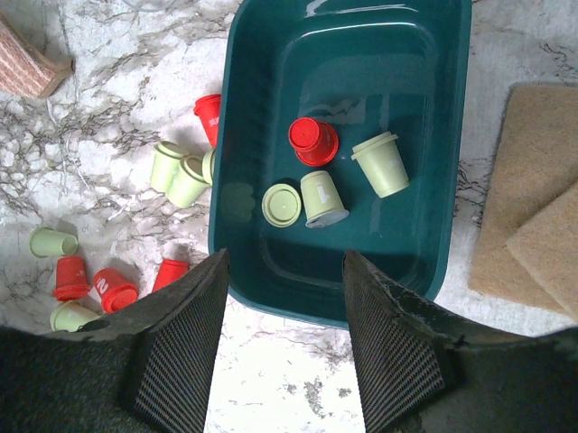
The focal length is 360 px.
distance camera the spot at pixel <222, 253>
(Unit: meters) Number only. 0.140
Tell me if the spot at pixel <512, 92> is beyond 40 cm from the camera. no
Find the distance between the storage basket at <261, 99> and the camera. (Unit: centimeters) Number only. 30.1
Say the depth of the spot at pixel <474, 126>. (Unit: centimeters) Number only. 26.0
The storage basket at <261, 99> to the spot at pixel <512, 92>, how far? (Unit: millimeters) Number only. 190
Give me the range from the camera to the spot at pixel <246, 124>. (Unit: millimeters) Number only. 286
